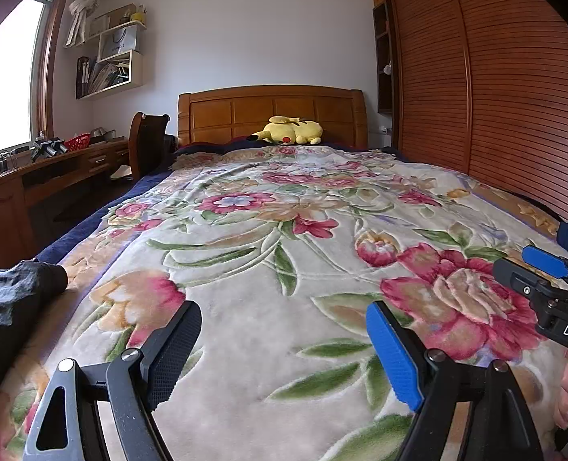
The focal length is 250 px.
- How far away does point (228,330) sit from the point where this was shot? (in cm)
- 22.9 cm.
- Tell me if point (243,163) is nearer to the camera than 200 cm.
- Yes.
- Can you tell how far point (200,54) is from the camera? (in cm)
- 145.2 cm.
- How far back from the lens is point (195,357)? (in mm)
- 195 mm.
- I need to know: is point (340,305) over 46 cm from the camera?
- No.
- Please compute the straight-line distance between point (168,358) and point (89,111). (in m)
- 2.239 m.
